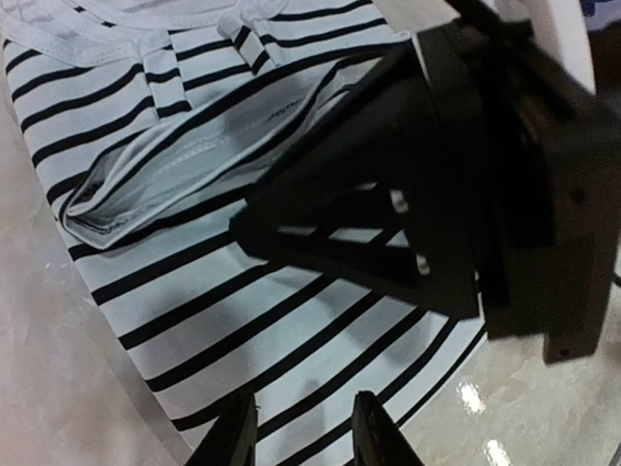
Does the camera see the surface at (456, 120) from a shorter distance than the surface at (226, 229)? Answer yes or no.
yes
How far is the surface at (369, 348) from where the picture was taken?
about 17.3 centimetres
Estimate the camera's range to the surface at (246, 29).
about 18.3 centimetres
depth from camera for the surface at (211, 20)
about 18.0 centimetres
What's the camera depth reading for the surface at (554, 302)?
about 6.4 centimetres
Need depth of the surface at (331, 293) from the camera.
about 17.2 centimetres
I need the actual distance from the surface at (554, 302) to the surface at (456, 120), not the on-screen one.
about 4.1 centimetres
